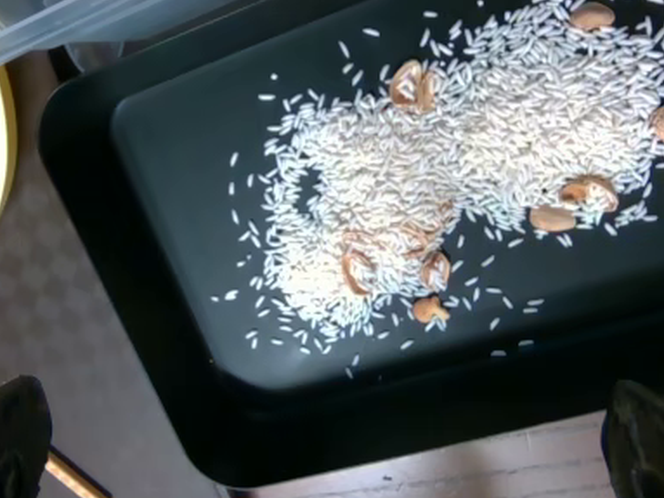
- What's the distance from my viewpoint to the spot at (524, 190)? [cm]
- ~23.4 centimeters
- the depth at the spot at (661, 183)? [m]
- ~0.229 meters
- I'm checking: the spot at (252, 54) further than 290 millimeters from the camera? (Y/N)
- N
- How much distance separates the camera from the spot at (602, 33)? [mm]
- ~213 millimeters
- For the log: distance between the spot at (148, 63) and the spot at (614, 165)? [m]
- ~0.194 meters
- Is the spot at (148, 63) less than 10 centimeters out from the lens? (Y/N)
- N
